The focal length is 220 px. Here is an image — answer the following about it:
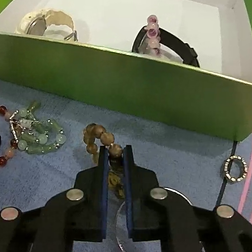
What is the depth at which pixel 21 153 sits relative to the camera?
163 millimetres

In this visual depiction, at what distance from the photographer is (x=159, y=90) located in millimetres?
135

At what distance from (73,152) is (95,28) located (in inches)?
5.62

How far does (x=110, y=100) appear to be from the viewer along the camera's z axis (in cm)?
16.5

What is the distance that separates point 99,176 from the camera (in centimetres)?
9.7

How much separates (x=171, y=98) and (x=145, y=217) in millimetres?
85

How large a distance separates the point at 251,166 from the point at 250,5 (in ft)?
0.540

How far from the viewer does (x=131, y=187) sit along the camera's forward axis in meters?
0.090

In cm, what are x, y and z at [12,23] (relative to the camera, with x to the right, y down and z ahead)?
(-13.8, -12.2, 21.5)

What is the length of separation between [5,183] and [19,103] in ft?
0.249

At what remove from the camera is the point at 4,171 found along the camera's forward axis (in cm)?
15.5

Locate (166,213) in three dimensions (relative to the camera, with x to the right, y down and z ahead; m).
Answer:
(0.015, 0.032, 0.073)

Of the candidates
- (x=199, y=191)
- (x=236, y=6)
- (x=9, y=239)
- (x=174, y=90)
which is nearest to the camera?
(x=9, y=239)

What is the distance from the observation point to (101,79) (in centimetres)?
14.3

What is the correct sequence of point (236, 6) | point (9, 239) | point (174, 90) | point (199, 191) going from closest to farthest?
point (9, 239), point (174, 90), point (199, 191), point (236, 6)

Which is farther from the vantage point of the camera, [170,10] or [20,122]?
[170,10]

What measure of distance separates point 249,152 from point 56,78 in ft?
0.564

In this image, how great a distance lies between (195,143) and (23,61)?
0.152 meters

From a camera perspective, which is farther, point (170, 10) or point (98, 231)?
point (170, 10)

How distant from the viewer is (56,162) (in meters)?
0.161

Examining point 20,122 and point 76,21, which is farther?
point 76,21

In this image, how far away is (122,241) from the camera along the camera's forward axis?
137 millimetres

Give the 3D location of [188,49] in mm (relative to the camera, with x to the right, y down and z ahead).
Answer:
(58, -68, 181)
